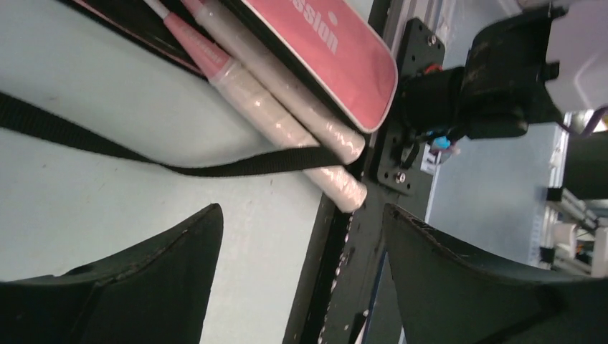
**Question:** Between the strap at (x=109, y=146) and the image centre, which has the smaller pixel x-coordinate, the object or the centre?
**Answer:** The object

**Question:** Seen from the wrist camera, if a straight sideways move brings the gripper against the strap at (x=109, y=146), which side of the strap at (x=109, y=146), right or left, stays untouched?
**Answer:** Left

